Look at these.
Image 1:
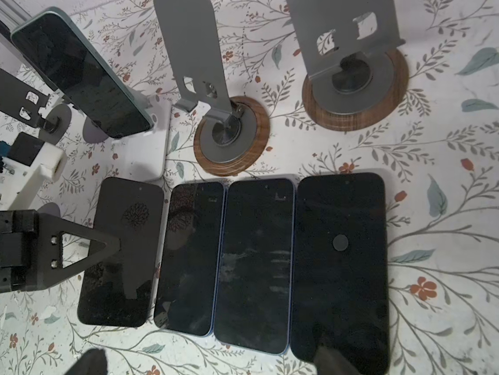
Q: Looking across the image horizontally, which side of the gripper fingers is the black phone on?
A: right
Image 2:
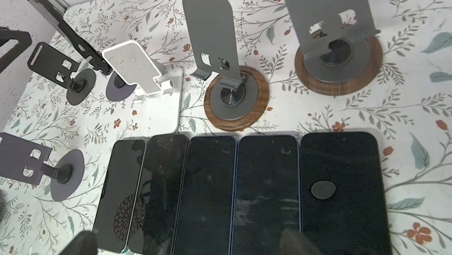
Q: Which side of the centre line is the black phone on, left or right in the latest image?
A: left
